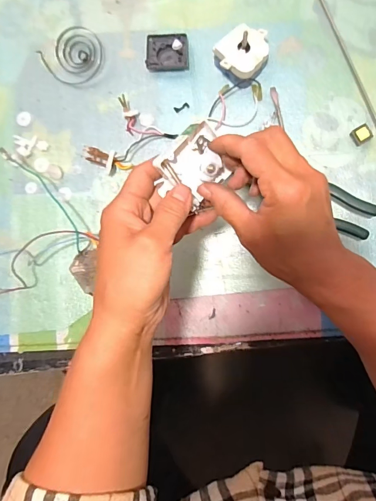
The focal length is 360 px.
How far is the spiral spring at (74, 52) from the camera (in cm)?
50.1
